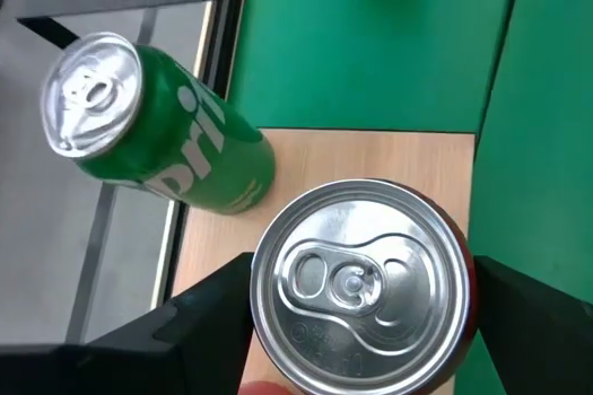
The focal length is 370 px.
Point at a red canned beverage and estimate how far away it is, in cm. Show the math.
Location: (365, 293)
Edges: (251, 292), (474, 292)
Apparent size = 474 - 251 = 223 px
Actual size ≈ 5.3 cm
Distance = focal length × actual size / apparent size = 370 × 5.3 / 223 = 8.8 cm
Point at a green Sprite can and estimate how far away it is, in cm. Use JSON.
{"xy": [139, 123], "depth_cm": 14.6}
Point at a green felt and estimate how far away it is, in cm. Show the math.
Location: (349, 63)
Edges: (234, 66), (490, 66)
Apparent size = 490 - 234 = 256 px
Actual size ≈ 22.3 cm
Distance = focal length × actual size / apparent size = 370 × 22.3 / 256 = 32.2 cm
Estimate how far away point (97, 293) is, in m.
1.359
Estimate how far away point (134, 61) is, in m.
0.147
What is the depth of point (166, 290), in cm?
29.8
